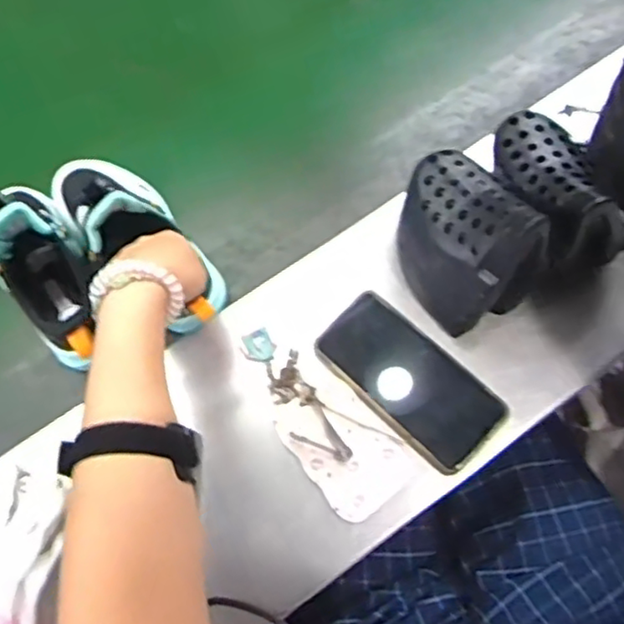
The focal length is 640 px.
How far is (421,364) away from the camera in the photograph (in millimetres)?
536

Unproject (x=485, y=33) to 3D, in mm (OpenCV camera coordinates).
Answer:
(195, -312, 720)

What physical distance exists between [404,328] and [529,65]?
343mm

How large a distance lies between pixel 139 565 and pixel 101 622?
0.101ft

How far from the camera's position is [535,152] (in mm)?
513

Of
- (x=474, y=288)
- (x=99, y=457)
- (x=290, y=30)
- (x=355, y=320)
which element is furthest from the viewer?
(x=290, y=30)

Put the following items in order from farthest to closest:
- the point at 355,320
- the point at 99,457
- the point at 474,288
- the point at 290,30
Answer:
the point at 290,30
the point at 355,320
the point at 474,288
the point at 99,457

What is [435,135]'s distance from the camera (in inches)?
25.49

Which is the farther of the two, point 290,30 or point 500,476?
point 290,30

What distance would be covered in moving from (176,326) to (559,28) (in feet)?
1.70

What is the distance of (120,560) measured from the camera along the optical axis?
1.058 ft

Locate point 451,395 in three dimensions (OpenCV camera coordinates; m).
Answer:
(0.114, 0.068, 0.526)

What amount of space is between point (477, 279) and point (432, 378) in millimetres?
93

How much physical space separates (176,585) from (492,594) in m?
0.34

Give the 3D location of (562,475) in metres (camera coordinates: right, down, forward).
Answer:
(0.237, 0.155, 0.608)

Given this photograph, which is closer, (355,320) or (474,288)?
(474,288)

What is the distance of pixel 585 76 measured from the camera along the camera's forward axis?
672 mm

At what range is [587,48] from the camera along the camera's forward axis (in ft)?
2.23

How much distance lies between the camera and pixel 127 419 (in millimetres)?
379

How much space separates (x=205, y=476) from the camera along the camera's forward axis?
58.4 cm

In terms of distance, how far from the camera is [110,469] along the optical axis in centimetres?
35.6

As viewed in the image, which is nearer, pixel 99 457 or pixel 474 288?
pixel 99 457

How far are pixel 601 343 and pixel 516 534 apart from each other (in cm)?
18.7
